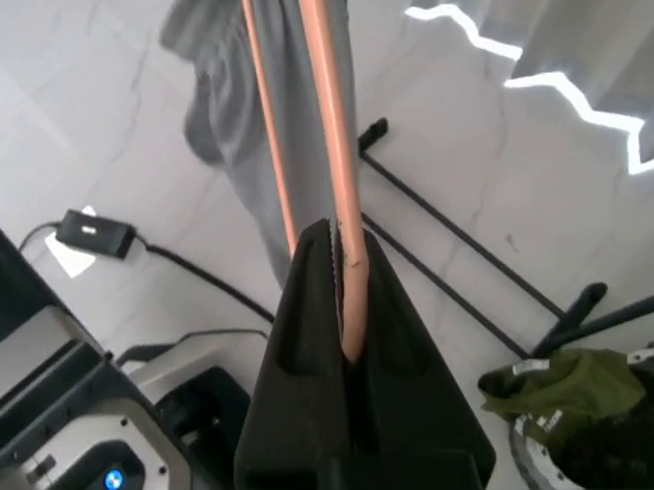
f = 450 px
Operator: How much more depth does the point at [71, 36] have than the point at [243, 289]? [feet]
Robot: 1.3ft.
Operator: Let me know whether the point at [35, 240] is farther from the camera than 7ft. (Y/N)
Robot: N.
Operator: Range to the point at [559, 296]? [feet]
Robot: 3.8ft.
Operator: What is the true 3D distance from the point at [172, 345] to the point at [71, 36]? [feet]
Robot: 4.4ft.
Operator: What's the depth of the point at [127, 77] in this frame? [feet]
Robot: 5.0ft.
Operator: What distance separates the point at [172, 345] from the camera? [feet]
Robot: 3.0ft.
